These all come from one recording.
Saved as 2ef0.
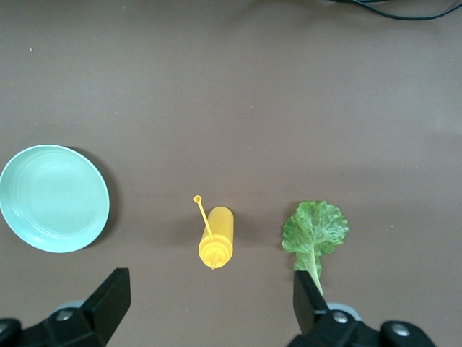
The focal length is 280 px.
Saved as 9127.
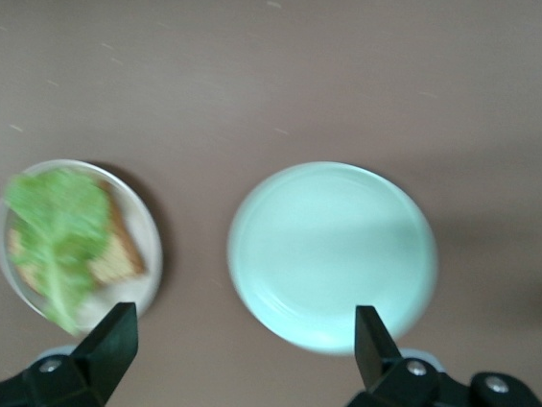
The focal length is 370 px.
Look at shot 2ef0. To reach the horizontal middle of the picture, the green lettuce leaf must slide left.
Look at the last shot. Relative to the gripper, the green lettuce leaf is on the left.
